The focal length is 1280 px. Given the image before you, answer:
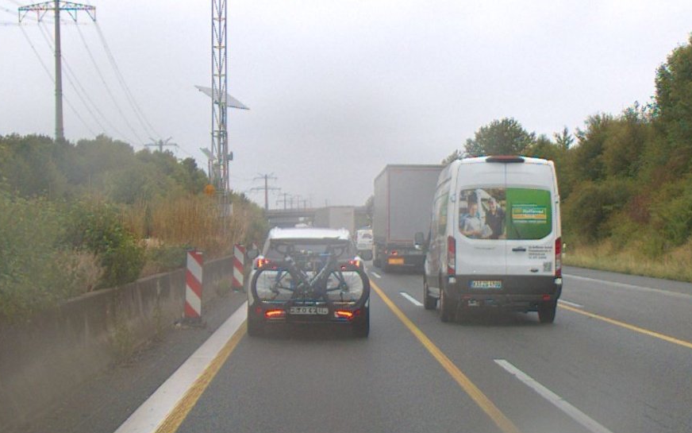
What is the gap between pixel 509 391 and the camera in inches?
495

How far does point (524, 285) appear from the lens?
69.8ft

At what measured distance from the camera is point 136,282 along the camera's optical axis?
57.7 ft

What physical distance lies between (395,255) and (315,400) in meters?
36.3

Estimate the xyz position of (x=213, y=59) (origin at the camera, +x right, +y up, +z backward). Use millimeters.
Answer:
(-5056, 5666, -48654)

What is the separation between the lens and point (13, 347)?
407 inches

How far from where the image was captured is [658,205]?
69.2 m

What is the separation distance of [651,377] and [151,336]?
23.1ft

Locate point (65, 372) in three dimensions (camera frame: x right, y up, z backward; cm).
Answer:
(-262, -138, -1193)

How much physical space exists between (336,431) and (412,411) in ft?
4.49

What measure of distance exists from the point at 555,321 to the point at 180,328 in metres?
6.57

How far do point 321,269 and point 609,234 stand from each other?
61.6 m

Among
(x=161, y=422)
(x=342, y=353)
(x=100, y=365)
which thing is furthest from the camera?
(x=342, y=353)

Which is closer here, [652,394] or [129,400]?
[129,400]

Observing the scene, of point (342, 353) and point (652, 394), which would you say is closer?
point (652, 394)

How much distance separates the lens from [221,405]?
449 inches

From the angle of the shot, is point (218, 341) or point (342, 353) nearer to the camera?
point (342, 353)

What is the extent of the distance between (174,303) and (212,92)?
91.6 ft

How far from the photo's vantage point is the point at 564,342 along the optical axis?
1836 cm

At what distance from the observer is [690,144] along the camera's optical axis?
70.8 m

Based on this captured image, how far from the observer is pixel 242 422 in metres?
10.5

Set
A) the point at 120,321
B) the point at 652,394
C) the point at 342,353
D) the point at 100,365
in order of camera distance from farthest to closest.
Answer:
the point at 342,353 > the point at 120,321 > the point at 100,365 > the point at 652,394

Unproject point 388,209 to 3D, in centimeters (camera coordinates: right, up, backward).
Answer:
(158, 25, -4751)
